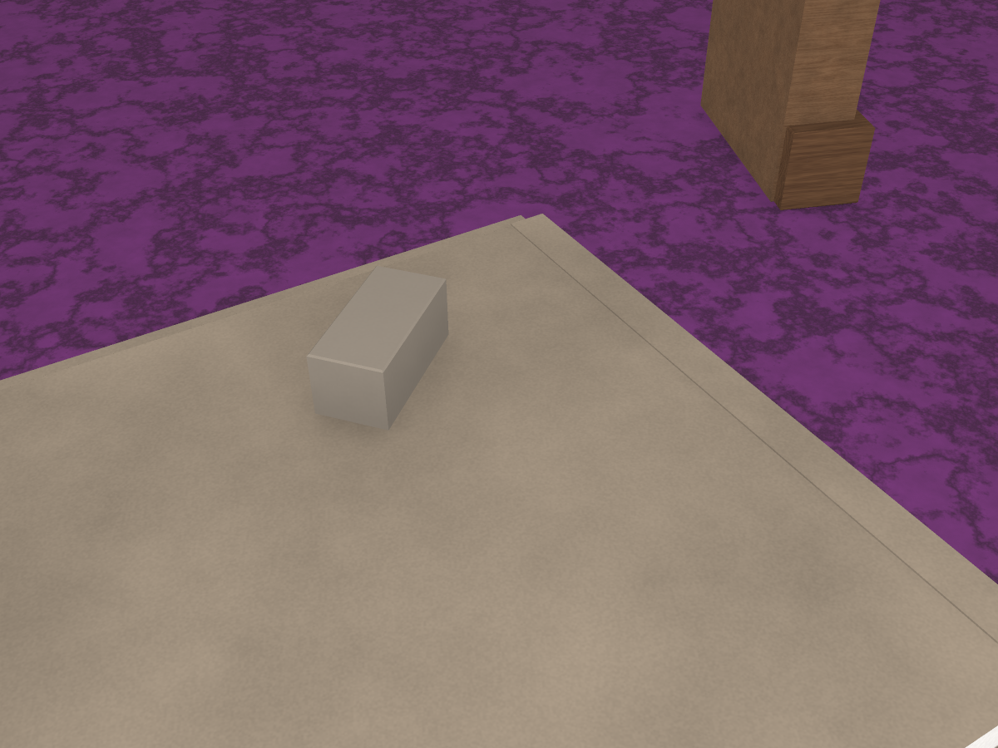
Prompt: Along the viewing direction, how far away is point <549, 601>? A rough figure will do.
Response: 22 cm

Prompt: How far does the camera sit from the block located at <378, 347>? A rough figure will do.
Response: 26 cm

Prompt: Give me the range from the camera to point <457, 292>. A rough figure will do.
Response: 31 cm

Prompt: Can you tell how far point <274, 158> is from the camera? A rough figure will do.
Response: 296 cm

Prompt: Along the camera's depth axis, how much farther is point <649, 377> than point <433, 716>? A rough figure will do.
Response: 8 cm

